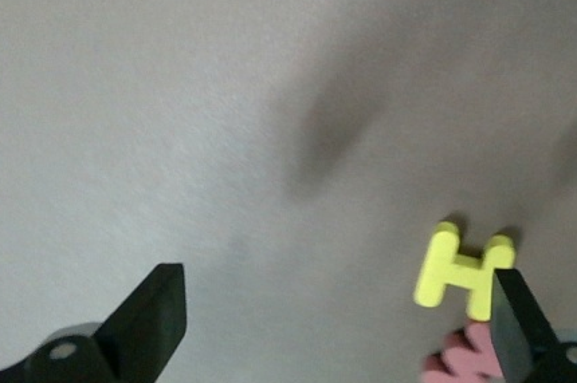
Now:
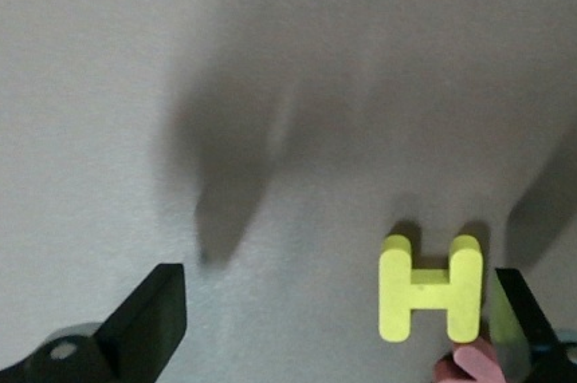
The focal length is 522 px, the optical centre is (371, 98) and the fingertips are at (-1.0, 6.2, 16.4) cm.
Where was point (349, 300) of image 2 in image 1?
[397, 266]
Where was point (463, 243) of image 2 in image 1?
[500, 241]
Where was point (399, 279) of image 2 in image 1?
[443, 257]
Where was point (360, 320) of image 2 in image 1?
[401, 284]
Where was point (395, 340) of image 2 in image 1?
[425, 305]
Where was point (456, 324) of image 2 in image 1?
[479, 304]
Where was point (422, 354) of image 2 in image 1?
[441, 323]
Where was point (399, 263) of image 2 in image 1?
[447, 244]
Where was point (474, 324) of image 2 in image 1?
[492, 307]
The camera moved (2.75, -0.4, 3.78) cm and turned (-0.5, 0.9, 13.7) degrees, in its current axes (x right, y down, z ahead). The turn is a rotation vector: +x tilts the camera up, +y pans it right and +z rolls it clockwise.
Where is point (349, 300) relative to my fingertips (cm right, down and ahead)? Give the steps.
Same point in image 1: (397, 266)
Lens distortion: small
Corrected for the turn = (397, 266) rotated by (0.5, -0.9, -13.7) degrees = (427, 251)
Shift in x = 427 - 349 = 78 px
Pixels from centre = 427 - 371 = 56 px
Depth = (focal length * move right - pixels from centre * move ahead) / shift = (522 * 2.75 - 56 * 3.78) / 78 = (1435.5 - 211.68) / 78 = 1223.82 / 78 = 15.7 cm
Right of the camera = (x - centre x) * depth / focal length = (349 - 371) * 15.7 / 522 = -0.7 cm
Down from the camera = (y - centre y) * depth / focal length = (300 - 98) * 15.7 / 522 = 6.1 cm
Offset = (right, down, depth) - fingertips = (-0.7, 6.1, 15.7) - (-1.0, 6.2, 16.4) = (0.3, -0.1, -0.7) cm
If I closed now, would that point be between the fingertips? yes
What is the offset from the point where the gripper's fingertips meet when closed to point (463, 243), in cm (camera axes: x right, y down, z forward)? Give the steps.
Same point in image 1: (500, 241)
Lens distortion: small
Corrected for the turn = (500, 241) rotated by (0.5, -0.9, -13.7) degrees = (521, 202)
Shift in x = 521 - 463 = 58 px
Pixels from centre = 521 - 371 = 150 px
Depth = (focal length * move right - pixels from centre * move ahead) / shift = (522 * 2.75 - 150 * 3.78) / 58 = (1435.5 - 567) / 58 = 868.5 / 58 = 15.0 cm
Right of the camera = (x - centre x) * depth / focal length = (463 - 371) * 15.0 / 522 = 2.6 cm
Down from the camera = (y - centre y) * depth / focal length = (243 - 98) * 15.0 / 522 = 4.2 cm
Offset = (right, down, depth) - fingertips = (2.6, 4.2, 15.0) - (-1.0, 6.2, 16.4) = (3.6, -2.0, -1.4) cm
If I closed now, would that point be between the fingertips? no
